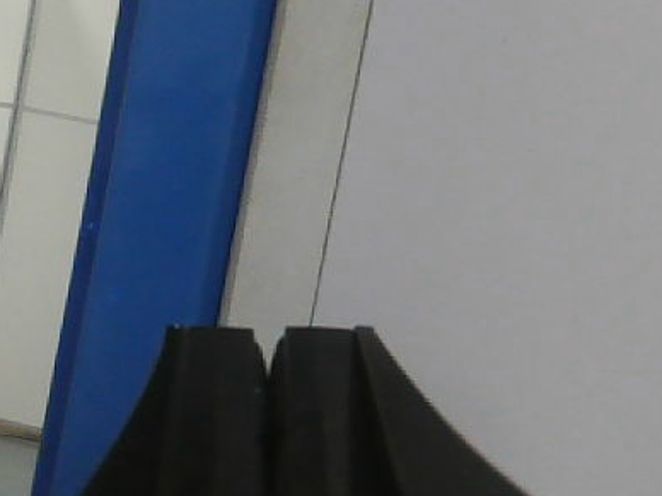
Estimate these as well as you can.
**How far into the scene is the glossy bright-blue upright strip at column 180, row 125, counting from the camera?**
0.32 metres.

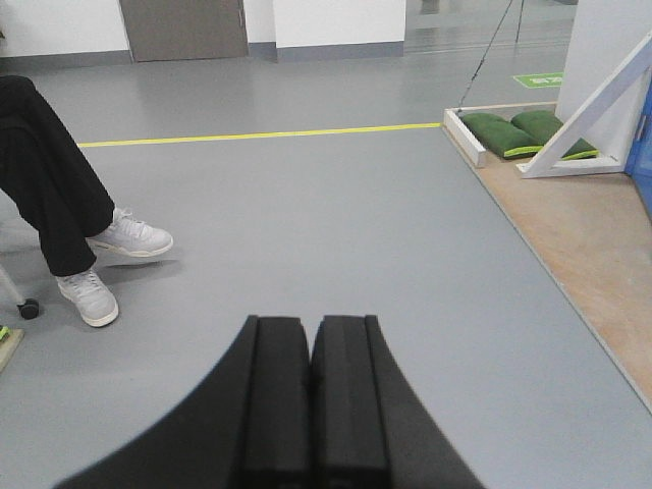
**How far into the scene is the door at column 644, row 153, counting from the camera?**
1.82 metres.

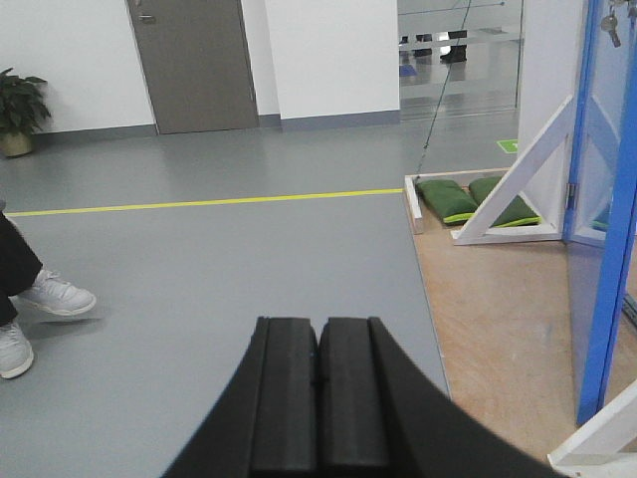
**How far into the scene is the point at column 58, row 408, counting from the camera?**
1.40 metres.

